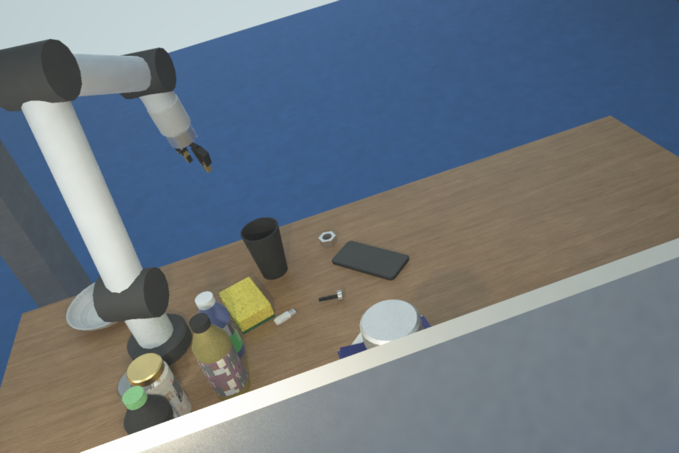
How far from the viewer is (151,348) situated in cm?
102.4

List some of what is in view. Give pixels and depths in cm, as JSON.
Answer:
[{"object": "can", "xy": [389, 322], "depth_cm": 79.6}, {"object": "bolt", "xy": [332, 296], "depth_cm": 106.1}]

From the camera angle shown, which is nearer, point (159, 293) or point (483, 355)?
point (483, 355)

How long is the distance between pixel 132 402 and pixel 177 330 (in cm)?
27.0

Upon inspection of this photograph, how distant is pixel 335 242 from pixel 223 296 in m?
0.256

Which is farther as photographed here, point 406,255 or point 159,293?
point 406,255

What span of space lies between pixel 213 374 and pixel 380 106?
8.724 ft

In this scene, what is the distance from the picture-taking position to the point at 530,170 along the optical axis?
4.121ft

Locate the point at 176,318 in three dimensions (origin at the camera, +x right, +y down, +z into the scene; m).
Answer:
(-0.302, 0.170, 1.074)

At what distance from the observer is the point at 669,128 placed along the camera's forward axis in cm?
255.0

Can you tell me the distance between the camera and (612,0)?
3848mm

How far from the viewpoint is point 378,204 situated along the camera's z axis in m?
1.281

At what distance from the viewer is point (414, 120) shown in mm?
3125

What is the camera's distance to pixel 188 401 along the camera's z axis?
93.1 centimetres

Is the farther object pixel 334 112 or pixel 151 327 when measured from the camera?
pixel 334 112

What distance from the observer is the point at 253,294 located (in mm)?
1081

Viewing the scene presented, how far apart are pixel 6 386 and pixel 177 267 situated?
38.5 centimetres

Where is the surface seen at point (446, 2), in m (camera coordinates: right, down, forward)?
(0.841, -1.758, 4.554)
